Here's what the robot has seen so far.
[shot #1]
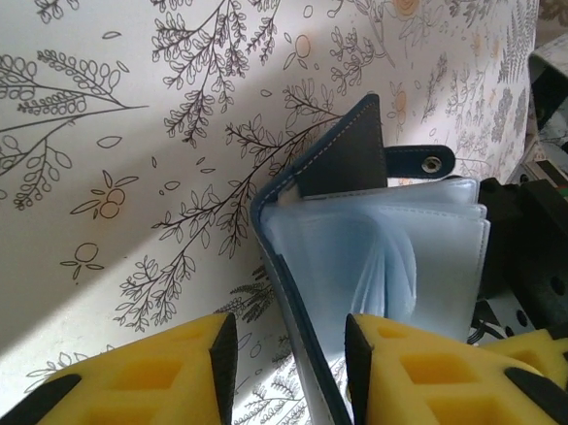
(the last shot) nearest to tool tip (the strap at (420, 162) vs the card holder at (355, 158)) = card holder
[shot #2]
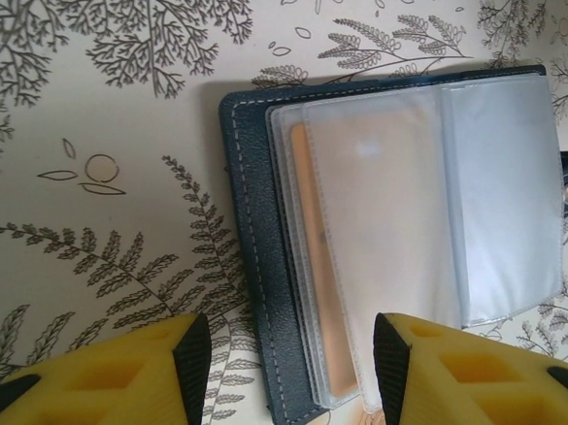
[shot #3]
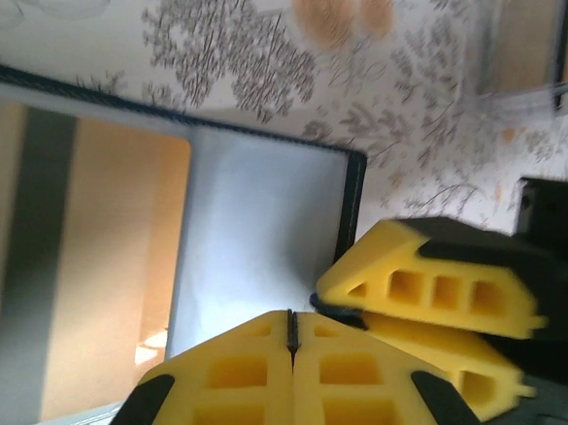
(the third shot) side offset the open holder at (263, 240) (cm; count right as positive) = -1.2
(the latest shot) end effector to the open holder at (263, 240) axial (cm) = 7.4
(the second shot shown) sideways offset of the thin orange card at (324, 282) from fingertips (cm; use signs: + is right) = +1.0
